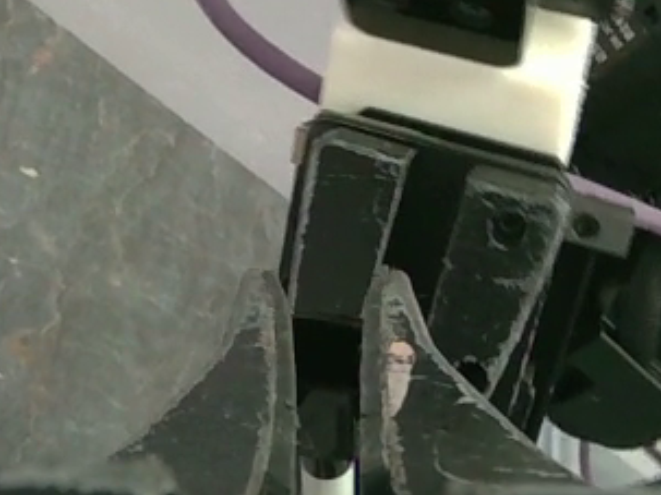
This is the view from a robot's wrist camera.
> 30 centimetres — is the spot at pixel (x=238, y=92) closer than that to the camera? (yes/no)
No.
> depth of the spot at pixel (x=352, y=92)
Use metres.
0.219 metres.
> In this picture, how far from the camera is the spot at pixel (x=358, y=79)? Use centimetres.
21.7 centimetres.
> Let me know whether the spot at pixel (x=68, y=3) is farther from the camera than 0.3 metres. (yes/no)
Yes.
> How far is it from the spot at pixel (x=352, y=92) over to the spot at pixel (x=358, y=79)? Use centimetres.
0.3 centimetres.
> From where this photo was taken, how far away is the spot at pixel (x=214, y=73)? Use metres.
0.695 metres.
